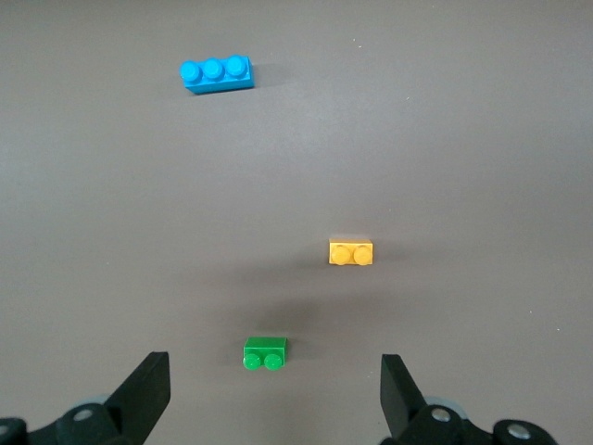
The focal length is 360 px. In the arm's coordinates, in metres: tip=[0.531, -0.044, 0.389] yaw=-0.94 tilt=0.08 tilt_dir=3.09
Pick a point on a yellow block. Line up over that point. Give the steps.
Yellow block: pixel (345, 250)
Where the gripper would land: (306, 227)
Offset right in the picture ≈ 0.056 m
Offset up in the picture ≈ -0.027 m
Picture right, in the arm's axes = (cos(yaw), sin(yaw)) = (cos(-0.94), sin(-0.94)) = (0.590, -0.808)
Picture up, in the arm's axes = (-sin(yaw), cos(yaw)) = (0.808, 0.590)
Move = offset right * picture right + offset up * picture up = 0.056 * (0.590, -0.808) + (-0.027) * (0.808, 0.590) = (0.011, -0.061) m
Goal = tip + move = (0.531, -0.044) + (0.011, -0.061) = (0.542, -0.105) m
Distance to move = sqrt(0.011^2 + (-0.061)^2) = 0.062 m
Lined up to begin with (within 0.02 m)? 0.062 >= 0.02, so no
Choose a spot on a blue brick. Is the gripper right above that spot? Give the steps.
Blue brick: pixel (213, 74)
Where the gripper would land: (306, 227)
Offset right in the picture ≈ -0.119 m
Offset up in the picture ≈ 0.218 m
Picture right, in the arm's axes = (cos(yaw), sin(yaw)) = (cos(-0.94), sin(-0.94)) = (0.590, -0.808)
Picture up, in the arm's axes = (-sin(yaw), cos(yaw)) = (0.808, 0.590)
Move = offset right * picture right + offset up * picture up = -0.119 * (0.590, -0.808) + 0.218 * (0.808, 0.590) = (0.106, 0.225) m
Goal = tip + move = (0.531, -0.044) + (0.106, 0.225) = (0.637, 0.181) m
Distance to move = sqrt(0.106^2 + 0.225^2) = 0.249 m
Lined up (within 0.02 m)? 0.249 >= 0.02, so no
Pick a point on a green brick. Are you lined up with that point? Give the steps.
Green brick: pixel (266, 351)
Where the gripper would land: (306, 227)
Offset right in the picture ≈ -0.063 m
Offset up in the picture ≈ -0.183 m
Picture right, in the arm's axes = (cos(yaw), sin(yaw)) = (cos(-0.94), sin(-0.94)) = (0.590, -0.808)
Picture up, in the arm's axes = (-sin(yaw), cos(yaw)) = (0.808, 0.590)
Move = offset right * picture right + offset up * picture up = -0.063 * (0.590, -0.808) + (-0.183) * (0.808, 0.590) = (-0.185, -0.057) m
Goal = tip + move = (0.531, -0.044) + (-0.185, -0.057) = (0.346, -0.101) m
Distance to move = sqrt((-0.185)^2 + (-0.057)^2) = 0.194 m
Lined up (within 0.02 m)? 0.194 >= 0.02, so no
